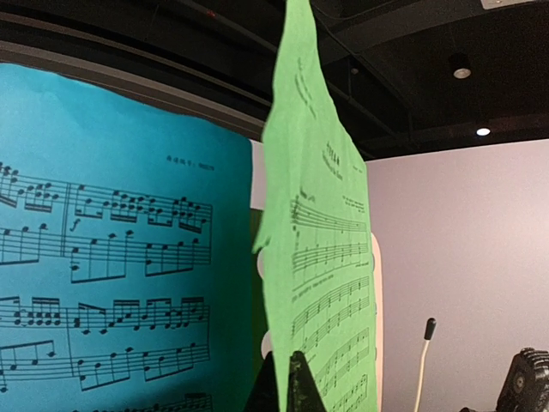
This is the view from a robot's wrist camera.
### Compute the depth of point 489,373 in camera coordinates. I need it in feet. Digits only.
1.6

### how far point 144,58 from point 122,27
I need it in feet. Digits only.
1.2

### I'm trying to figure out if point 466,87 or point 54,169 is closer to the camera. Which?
point 54,169

